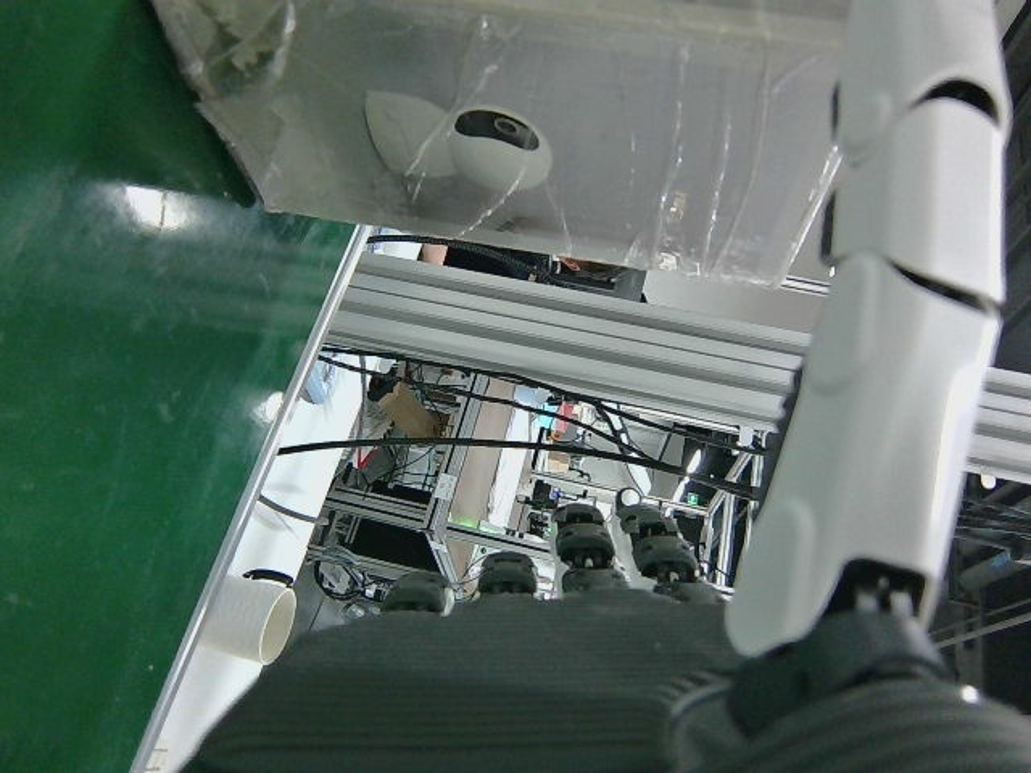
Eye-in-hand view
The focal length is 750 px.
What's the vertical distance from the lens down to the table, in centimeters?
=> 10.3
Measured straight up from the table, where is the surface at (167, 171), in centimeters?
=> 0.0
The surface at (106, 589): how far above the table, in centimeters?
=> 0.0
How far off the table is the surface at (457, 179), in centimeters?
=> 6.6
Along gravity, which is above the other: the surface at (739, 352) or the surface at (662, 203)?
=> surface at (739, 352)
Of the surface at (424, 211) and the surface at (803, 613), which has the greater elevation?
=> surface at (803, 613)
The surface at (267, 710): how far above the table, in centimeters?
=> 7.9
